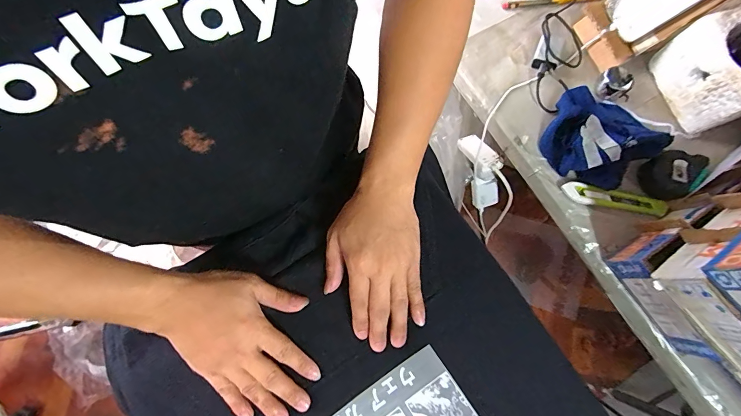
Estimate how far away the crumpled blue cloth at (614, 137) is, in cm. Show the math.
Edge pixels: (559, 98), (657, 154)
Physical span across the view ≈ 16.9 cm
Span in pixels = sqrt((657 - 559)^2 + (154 - 98)^2) = 113 px
Focal length ≈ 360 px
Depth = focal length * physical span / span in pixels = 360 * 16.9 / 113 = 53.8 cm
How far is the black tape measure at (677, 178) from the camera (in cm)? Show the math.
Edge pixels: (637, 169), (705, 169)
Physical span across the view ≈ 10.1 cm
Span in pixels = 705 - 637 = 68 px
Depth = focal length * physical span / span in pixels = 360 * 10.1 / 68 = 53.5 cm
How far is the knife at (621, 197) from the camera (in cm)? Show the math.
Edge pixels: (561, 189), (668, 211)
Physical span across the view ≈ 16.2 cm
Span in pixels = sqrt((668 - 561)^2 + (211 - 189)^2) = 109 px
Depth = focal length * physical span / span in pixels = 360 * 16.2 / 109 = 53.5 cm
